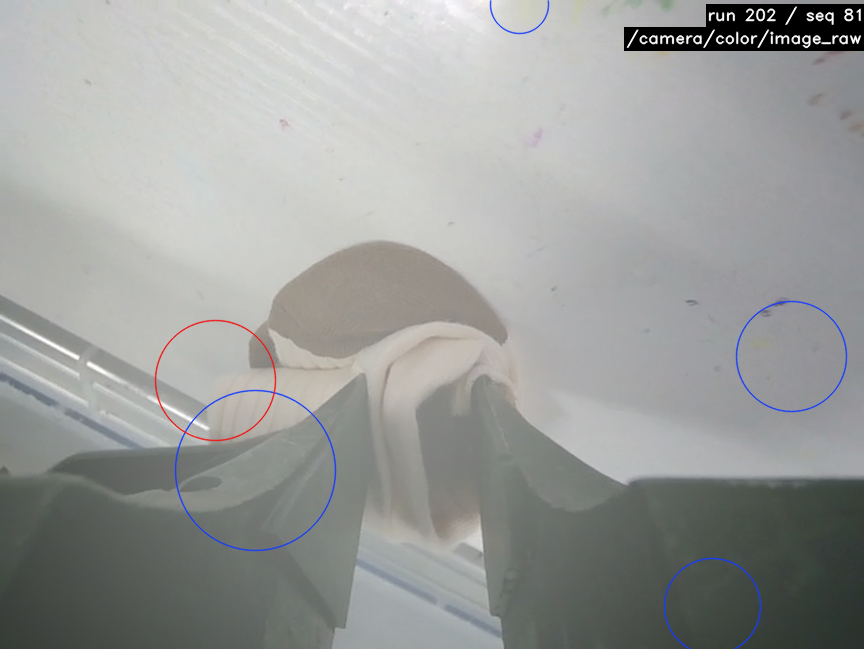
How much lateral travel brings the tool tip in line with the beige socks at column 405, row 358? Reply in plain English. Roughly 4 mm left.
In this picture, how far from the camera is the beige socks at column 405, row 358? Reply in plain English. It's roughly 135 mm from the lens.
